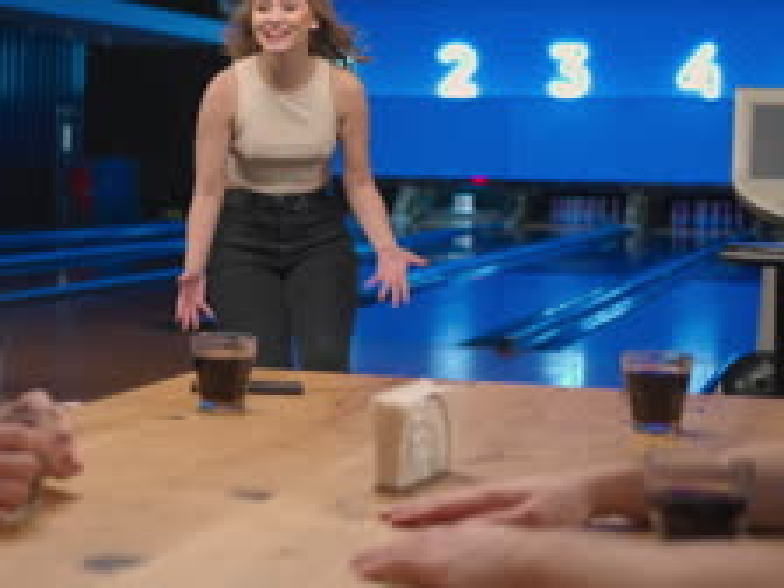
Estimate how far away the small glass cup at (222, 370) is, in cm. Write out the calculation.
Endpoints: (222, 331), (222, 409)
Actual size ≈ 9.1 cm
Size in pixels = 409 - 331 = 78 px
Focal length ≈ 1750 px
Depth = focal length · actual size / size in pixels = 1750 · 9.1 / 78 = 204.2 cm
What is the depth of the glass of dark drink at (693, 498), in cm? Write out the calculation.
Endpoints: (646, 497), (751, 497)
Actual size ≈ 8.0 cm
Size in pixels = 751 - 646 = 105 px
Depth = focal length · actual size / size in pixels = 1750 · 8.0 / 105 = 133.3 cm
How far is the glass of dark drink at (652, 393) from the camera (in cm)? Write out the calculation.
Endpoints: (656, 351), (656, 434)
Actual size ≈ 9.3 cm
Size in pixels = 434 - 351 = 83 px
Depth = focal length · actual size / size in pixels = 1750 · 9.3 / 83 = 196.1 cm
